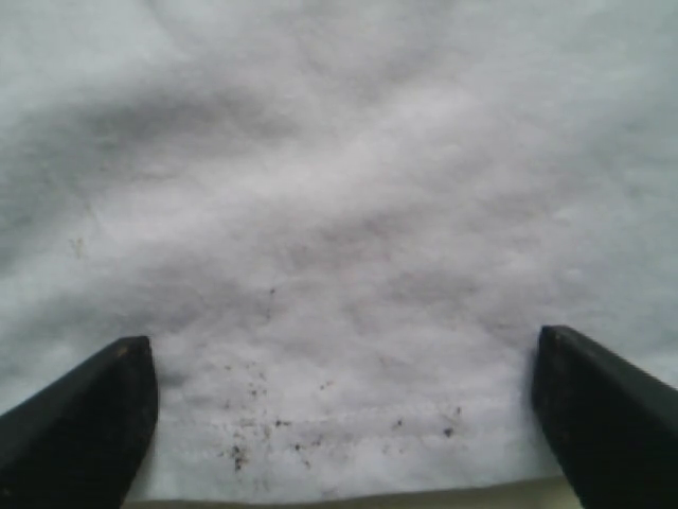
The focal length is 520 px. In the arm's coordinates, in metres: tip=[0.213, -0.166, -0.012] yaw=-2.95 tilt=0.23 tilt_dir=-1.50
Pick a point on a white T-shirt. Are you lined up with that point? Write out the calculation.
White T-shirt: pixel (340, 192)
Where the gripper would land: (343, 363)
Gap right in the picture ~ 0.000 m
Gap up in the picture ~ 0.041 m
Picture right, in the arm's axes = (cos(yaw), sin(yaw)) = (cos(-2.95), sin(-2.95)) = (-0.982, -0.190)
Picture up, in the arm's axes = (-sin(yaw), cos(yaw)) = (0.190, -0.982)
Move = gap right * picture right + gap up * picture up = 0.000 * (-0.982, -0.190) + 0.041 * (0.190, -0.982) = (0.008, -0.040) m
Target = tip + move = (0.213, -0.166) + (0.008, -0.040) = (0.221, -0.206) m
Distance to move = sqrt(0.008**2 + (-0.040)**2) = 0.041 m
Lined up (within 0.02 m)? 0.041 >= 0.02, so no
